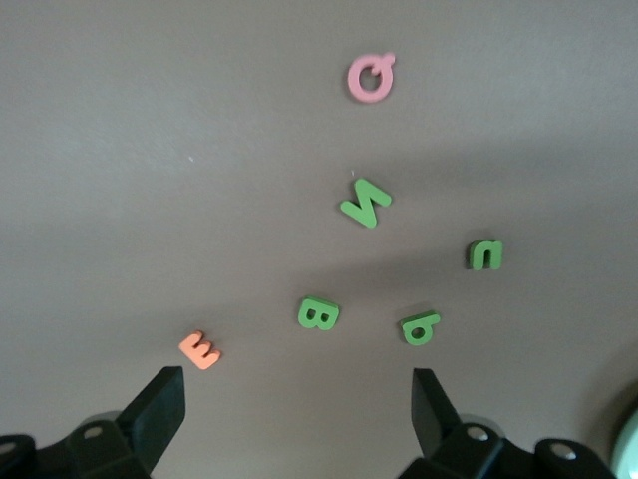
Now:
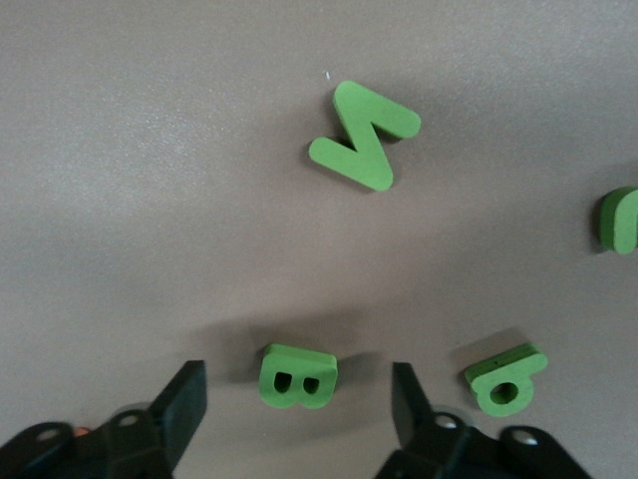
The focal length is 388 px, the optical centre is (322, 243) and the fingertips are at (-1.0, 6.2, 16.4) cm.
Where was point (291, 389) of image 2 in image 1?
[314, 318]
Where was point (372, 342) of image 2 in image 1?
[357, 300]
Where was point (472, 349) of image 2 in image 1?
[405, 310]
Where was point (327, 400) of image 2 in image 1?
[331, 326]
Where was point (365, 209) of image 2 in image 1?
[362, 234]
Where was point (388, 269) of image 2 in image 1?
[369, 265]
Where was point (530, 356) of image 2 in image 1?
[432, 315]
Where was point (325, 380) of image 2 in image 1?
[332, 316]
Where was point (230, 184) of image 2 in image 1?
[300, 215]
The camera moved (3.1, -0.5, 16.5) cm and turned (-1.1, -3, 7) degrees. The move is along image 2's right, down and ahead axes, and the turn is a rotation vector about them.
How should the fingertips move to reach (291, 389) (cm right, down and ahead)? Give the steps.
Match in image 1: (314, 318)
Lens distortion: small
Corrected for the turn = (314, 318) rotated by (1.1, 3, -7) degrees = (343, 310)
Shift in y = 310 - 389 = -79 px
Pixels from centre = 310 - 243 = 67 px
Depth = (focal length · move down - pixels from centre · move ahead) / shift = (388 · (-0.5) - 67 · 16.5) / (-79) = (-194 - 1105.5) / (-79) = -1299.5 / (-79) = 16.4 cm
Right of the camera = (x - centre x) · depth / focal length = (291 - 322) · 16.4 / 388 = -1.3 cm
Down from the camera = (y - centre y) · depth / focal length = (389 - 243) · 16.4 / 388 = 6.2 cm
Offset = (right, down, depth) - fingertips = (-1.3, 6.2, 16.4) - (-1.0, 6.2, 16.4) = (-0.3, 0.0, 0.0) cm
Between the fingers? yes
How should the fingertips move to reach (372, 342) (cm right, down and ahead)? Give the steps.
Match in image 1: (357, 300)
Lens distortion: small
Corrected for the turn = (357, 300) rotated by (1.1, 3, -7) degrees = (384, 287)
Shift in y = 287 - 342 = -55 px
Pixels from centre = 287 - 243 = 44 px
Depth = (focal length · move down - pixels from centre · move ahead) / shift = (388 · (-0.5) - 44 · 16.5) / (-55) = (-194 - 726) / (-55) = -920 / (-55) = 16.7 cm
Right of the camera = (x - centre x) · depth / focal length = (372 - 322) · 16.7 / 388 = 2.2 cm
Down from the camera = (y - centre y) · depth / focal length = (342 - 243) · 16.7 / 388 = 4.3 cm
Offset = (right, down, depth) - fingertips = (2.2, 4.3, 16.7) - (-1.0, 6.2, 16.4) = (3.2, -1.9, 0.3) cm
Between the fingers? no
